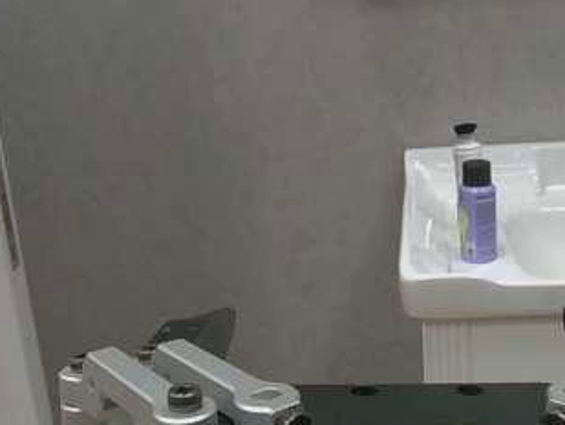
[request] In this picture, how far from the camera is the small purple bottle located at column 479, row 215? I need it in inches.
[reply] 33.1
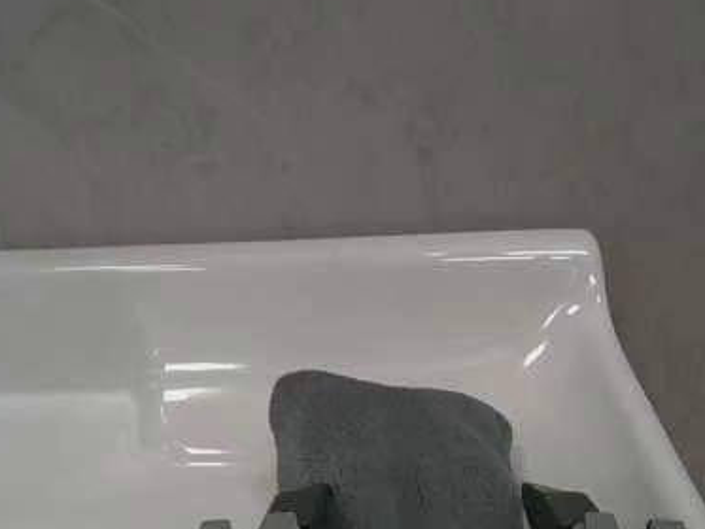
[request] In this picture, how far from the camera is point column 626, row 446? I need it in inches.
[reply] 10.4
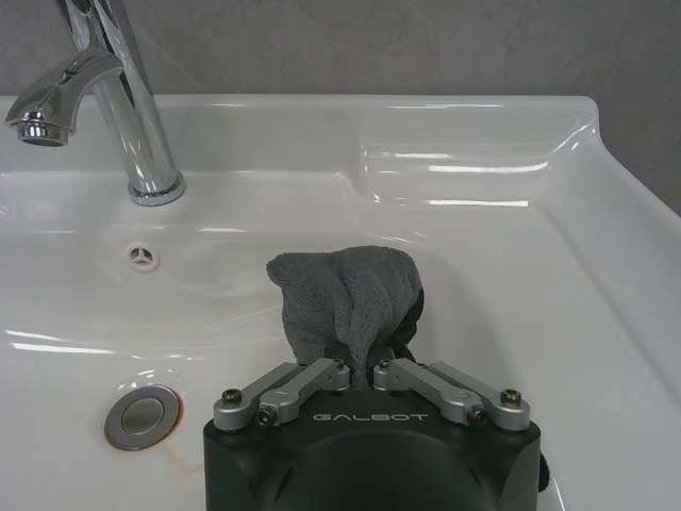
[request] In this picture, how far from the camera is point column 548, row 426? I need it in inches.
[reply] 8.4
